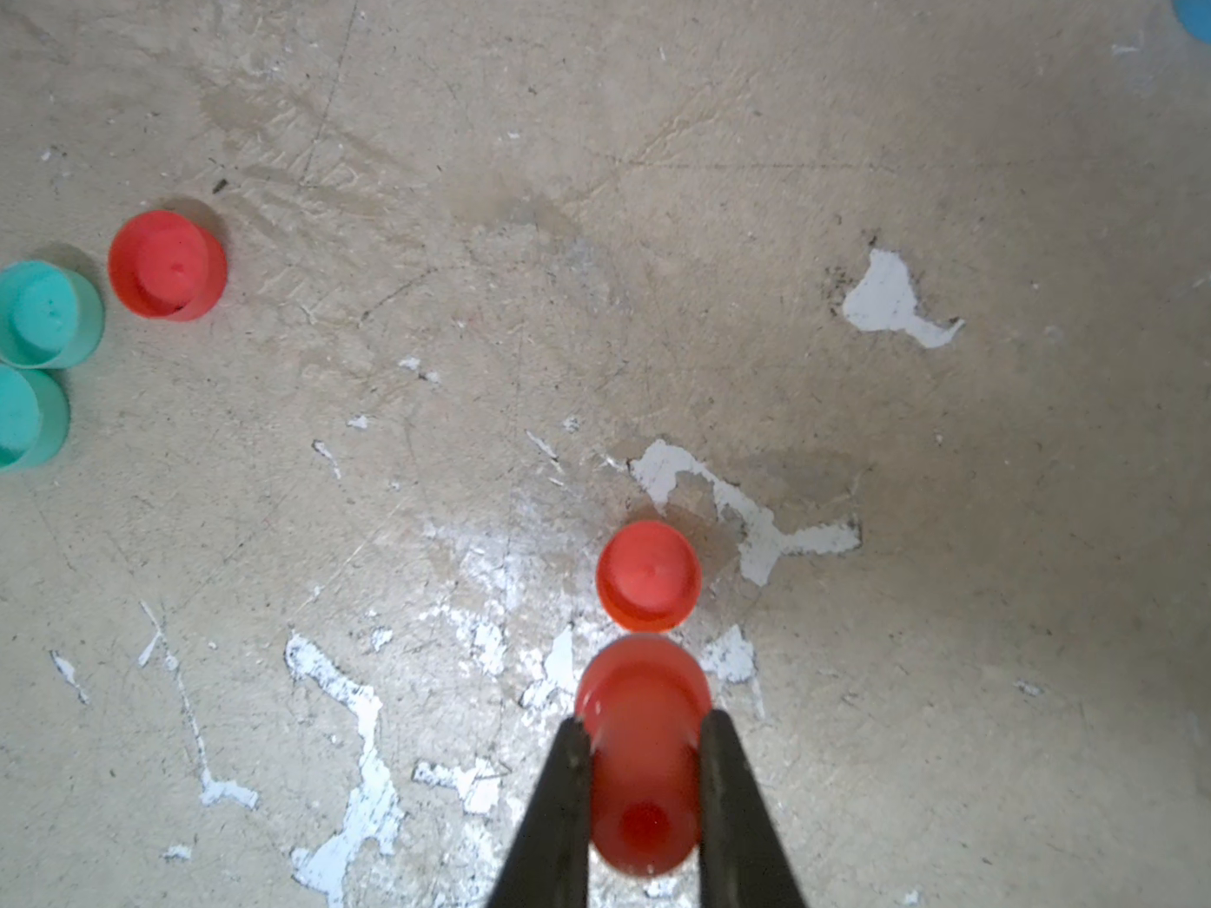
Prompt: How wide should I open the fingers to get around the red cap at pixel (165, 253)?
Response: 0.029 m

Prompt: What's the distance to the red cap at pixel (165, 253) from the camera position?
Response: 0.156 m

